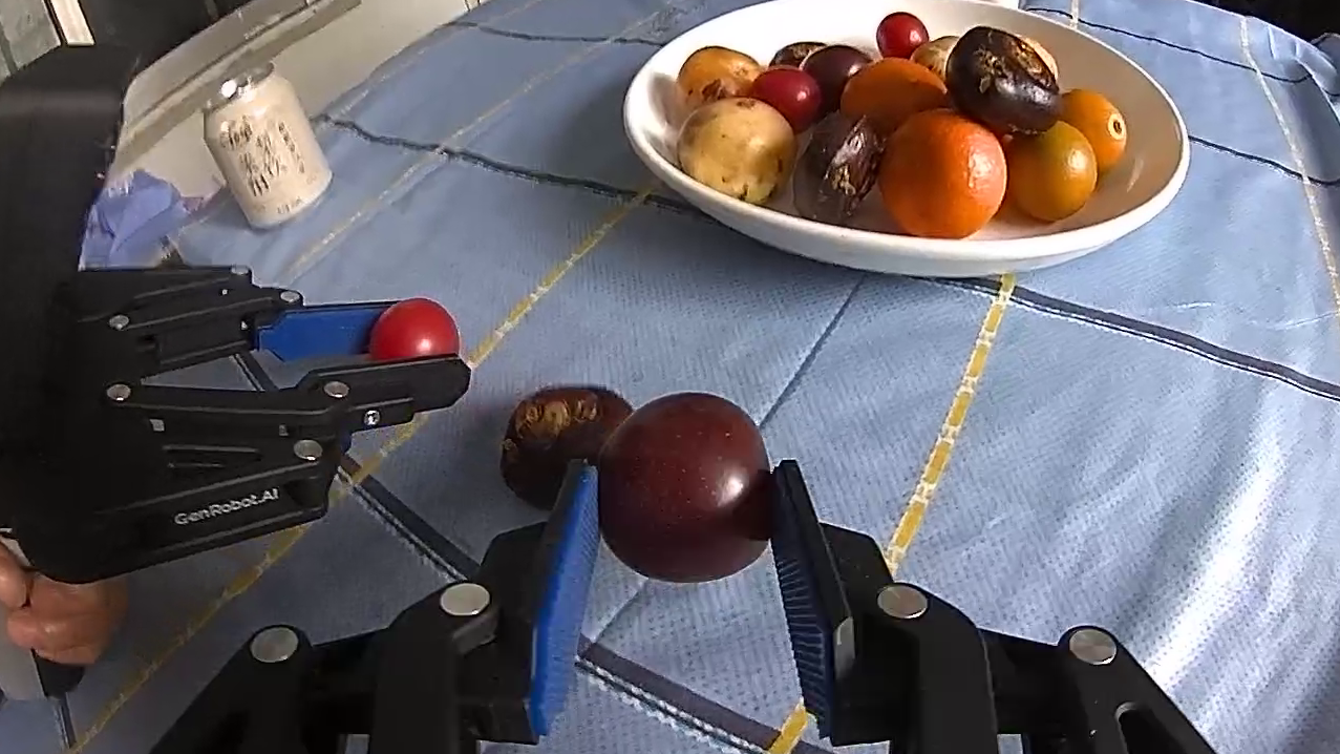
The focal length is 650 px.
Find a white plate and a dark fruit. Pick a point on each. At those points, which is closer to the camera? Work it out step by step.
White plate: pixel (987, 251), depth ~ 17.3 cm
Dark fruit: pixel (684, 469), depth ~ 11.9 cm
Depths: 11.9 < 17.3
Closer: dark fruit
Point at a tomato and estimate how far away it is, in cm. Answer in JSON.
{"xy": [417, 327], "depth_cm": 20.0}
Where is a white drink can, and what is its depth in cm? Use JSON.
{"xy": [259, 138], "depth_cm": 30.1}
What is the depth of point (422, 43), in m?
0.515
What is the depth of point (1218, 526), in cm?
12.8
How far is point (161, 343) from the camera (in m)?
0.148
